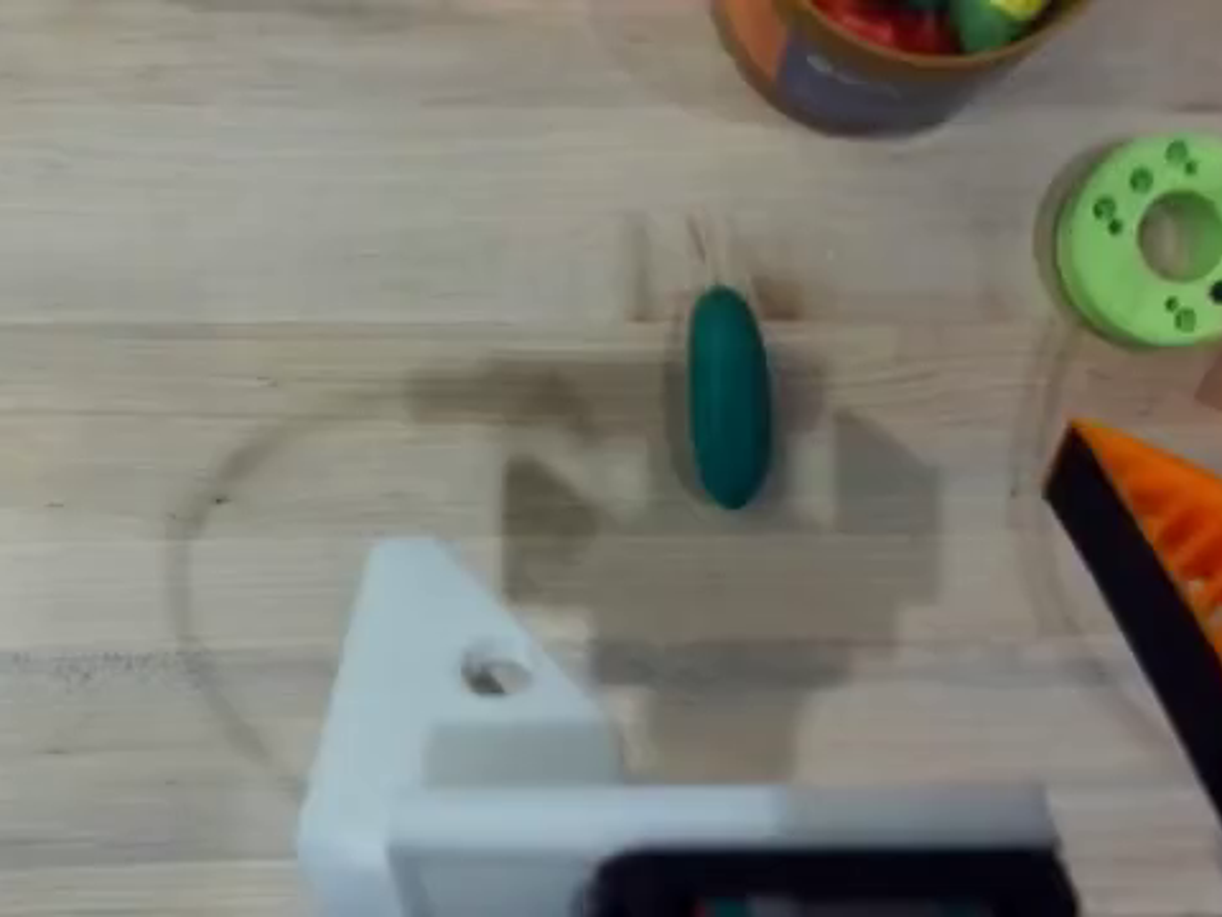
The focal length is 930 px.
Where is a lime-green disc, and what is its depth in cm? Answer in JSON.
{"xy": [1187, 179], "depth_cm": 40.7}
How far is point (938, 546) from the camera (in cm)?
41.1
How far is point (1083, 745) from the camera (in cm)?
40.1
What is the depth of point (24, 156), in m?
0.421
